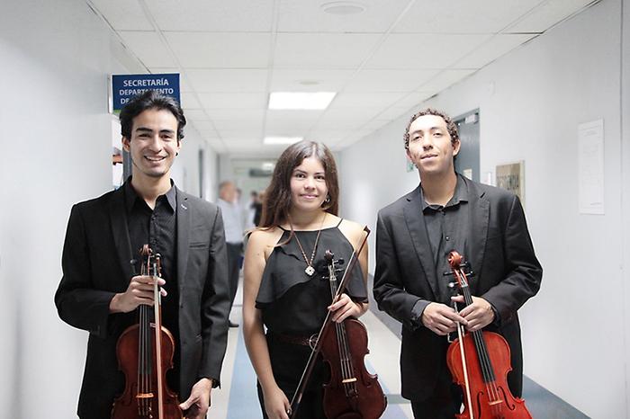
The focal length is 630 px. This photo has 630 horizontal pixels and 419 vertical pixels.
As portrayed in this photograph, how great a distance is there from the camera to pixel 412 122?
6.91 feet

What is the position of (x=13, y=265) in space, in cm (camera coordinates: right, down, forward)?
(-102, 19, 214)

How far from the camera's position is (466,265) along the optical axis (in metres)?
1.88

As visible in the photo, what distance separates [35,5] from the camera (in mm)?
2357

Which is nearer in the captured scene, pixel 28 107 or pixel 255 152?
pixel 28 107

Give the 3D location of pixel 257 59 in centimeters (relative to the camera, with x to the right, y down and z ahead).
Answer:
(-41, -108, 456)

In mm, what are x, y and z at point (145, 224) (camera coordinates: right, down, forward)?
(-494, 43, 1844)

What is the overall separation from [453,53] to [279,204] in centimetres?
279

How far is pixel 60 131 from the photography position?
269 centimetres

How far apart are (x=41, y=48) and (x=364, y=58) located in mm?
2591

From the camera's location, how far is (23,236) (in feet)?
7.39

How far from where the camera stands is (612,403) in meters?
3.20

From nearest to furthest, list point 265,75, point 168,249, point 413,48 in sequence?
point 168,249 < point 413,48 < point 265,75

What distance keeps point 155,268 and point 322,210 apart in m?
0.68

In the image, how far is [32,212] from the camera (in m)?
2.34

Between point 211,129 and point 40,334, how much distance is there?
696 cm

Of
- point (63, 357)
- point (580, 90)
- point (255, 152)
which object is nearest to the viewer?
point (63, 357)

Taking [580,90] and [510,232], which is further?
[580,90]

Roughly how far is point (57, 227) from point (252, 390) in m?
2.02

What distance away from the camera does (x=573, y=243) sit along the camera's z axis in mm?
3605

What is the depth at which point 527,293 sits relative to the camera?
1982 mm

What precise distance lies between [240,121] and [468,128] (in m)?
3.62

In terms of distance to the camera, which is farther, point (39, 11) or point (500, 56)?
point (500, 56)
